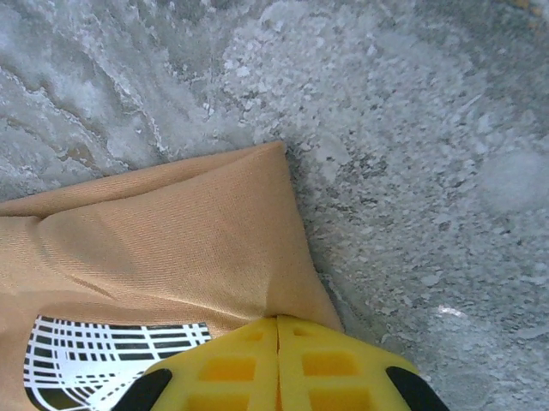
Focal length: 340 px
the point at [192, 151] observed depth:
8.7 cm
the point at [399, 249] depth from viewpoint:
7.6 cm
Euclidean distance the point at [399, 249] to the point at [147, 324]:
7.9 cm
